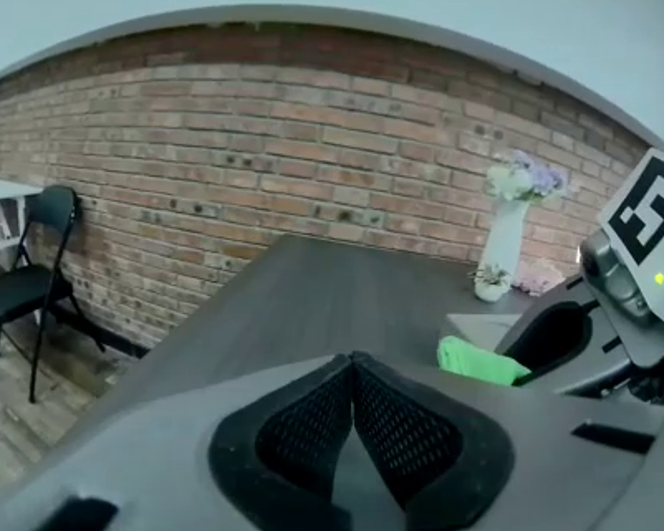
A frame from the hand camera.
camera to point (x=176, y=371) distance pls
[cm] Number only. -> 23.5
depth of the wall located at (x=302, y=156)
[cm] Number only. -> 72.0
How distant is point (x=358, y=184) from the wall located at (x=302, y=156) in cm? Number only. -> 19.6
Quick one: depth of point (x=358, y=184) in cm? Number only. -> 73.7
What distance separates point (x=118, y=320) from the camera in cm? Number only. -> 101.1
